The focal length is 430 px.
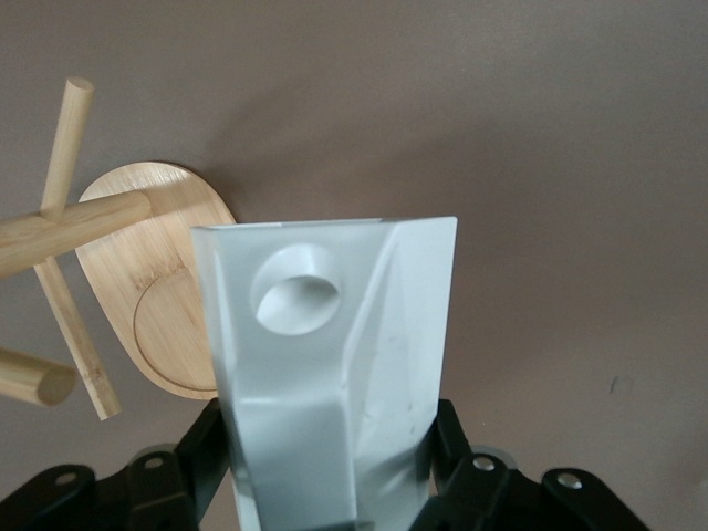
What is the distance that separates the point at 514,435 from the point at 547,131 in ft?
1.024

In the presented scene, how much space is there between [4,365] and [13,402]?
393 mm

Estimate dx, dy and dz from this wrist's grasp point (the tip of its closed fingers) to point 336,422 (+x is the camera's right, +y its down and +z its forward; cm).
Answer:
(0.5, -2.2, -5.1)

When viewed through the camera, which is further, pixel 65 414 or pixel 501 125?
pixel 65 414

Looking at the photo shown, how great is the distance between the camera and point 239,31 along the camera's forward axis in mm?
330

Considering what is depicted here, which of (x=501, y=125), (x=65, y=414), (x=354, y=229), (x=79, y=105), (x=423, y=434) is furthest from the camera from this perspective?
(x=65, y=414)

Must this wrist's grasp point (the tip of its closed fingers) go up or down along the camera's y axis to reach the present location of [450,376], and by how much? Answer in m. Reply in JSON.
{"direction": "down", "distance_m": 0.045}

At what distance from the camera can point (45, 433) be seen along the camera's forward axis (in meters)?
0.403

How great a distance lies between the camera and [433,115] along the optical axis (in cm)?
36.2

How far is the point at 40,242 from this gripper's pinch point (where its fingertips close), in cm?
16.6

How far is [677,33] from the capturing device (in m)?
0.365

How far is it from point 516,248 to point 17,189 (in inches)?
16.97

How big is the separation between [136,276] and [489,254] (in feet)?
1.031

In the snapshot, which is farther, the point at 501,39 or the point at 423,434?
the point at 501,39

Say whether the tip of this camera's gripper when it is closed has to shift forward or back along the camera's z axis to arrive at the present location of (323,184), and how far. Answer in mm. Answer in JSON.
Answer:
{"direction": "forward", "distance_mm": 204}

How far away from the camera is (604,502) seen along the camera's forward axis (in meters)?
0.095

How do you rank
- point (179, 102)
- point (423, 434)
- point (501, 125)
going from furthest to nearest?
point (501, 125) > point (179, 102) > point (423, 434)

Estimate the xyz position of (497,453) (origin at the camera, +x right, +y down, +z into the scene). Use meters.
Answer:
(0.151, 0.198, 0.461)

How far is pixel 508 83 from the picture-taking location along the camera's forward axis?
362 mm

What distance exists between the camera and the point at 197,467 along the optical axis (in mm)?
119

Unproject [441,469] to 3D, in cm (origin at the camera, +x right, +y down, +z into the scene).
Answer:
(2.6, 6.0, 12.9)

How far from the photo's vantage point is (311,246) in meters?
0.110

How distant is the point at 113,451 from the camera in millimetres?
416

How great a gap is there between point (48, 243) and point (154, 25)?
206 mm

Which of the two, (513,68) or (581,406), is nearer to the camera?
(513,68)

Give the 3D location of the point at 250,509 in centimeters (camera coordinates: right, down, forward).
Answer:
(-3.1, 6.9, 12.3)

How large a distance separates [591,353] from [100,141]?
1.633ft
